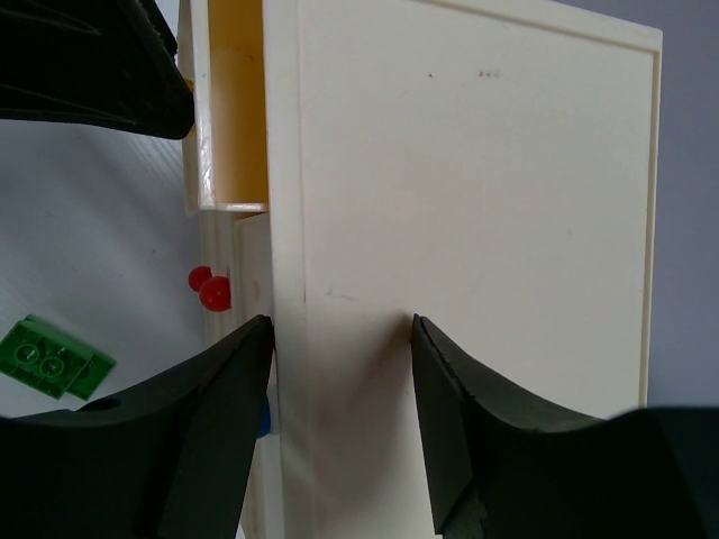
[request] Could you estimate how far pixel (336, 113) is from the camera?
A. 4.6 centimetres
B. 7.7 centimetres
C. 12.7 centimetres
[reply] C. 12.7 centimetres
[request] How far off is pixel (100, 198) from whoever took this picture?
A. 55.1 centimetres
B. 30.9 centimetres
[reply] B. 30.9 centimetres
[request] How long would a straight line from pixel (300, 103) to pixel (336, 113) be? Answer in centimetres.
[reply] 1.1 centimetres
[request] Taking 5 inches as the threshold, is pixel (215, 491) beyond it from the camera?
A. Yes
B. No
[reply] B. No
